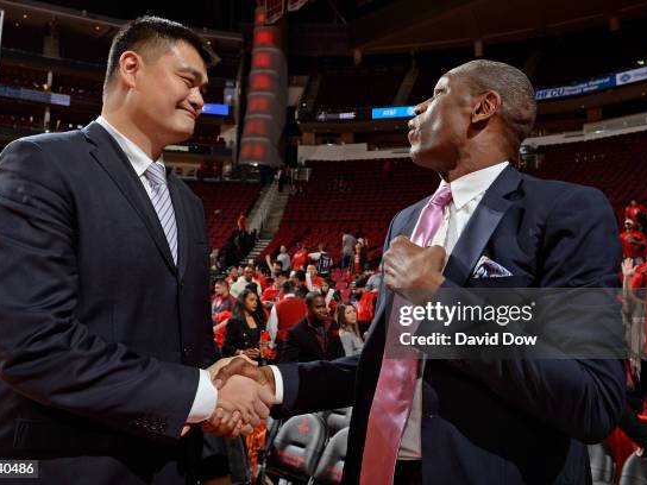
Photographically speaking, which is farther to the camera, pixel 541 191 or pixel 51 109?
pixel 51 109

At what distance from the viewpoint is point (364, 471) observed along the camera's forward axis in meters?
1.38

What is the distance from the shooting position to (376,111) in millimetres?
22436

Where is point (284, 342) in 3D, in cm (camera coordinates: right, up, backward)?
(-38, -98, -550)

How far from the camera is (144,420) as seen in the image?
1.26m

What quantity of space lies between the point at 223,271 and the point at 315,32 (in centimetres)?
1336

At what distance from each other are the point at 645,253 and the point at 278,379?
9.25m

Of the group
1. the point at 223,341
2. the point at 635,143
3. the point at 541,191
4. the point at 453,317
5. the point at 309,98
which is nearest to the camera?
the point at 453,317

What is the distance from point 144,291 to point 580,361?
986mm

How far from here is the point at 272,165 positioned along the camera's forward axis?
886 inches

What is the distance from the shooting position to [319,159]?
24.3m

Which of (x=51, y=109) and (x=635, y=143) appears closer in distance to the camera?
(x=635, y=143)

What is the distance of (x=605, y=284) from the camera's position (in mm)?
1178

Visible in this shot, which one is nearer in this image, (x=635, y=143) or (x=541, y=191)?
(x=541, y=191)

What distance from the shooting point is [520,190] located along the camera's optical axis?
1.41 metres

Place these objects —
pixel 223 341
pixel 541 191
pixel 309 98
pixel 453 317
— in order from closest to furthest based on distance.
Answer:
pixel 453 317 < pixel 541 191 < pixel 223 341 < pixel 309 98

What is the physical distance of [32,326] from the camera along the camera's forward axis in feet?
3.80

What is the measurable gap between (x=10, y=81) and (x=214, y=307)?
20.1m

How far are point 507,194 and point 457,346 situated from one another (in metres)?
0.43

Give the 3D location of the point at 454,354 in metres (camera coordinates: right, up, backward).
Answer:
(0.28, -0.24, -1.20)

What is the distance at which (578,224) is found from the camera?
1239 mm

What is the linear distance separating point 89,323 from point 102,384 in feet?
0.54

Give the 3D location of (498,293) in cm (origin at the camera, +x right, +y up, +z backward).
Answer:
(38, -11, -122)
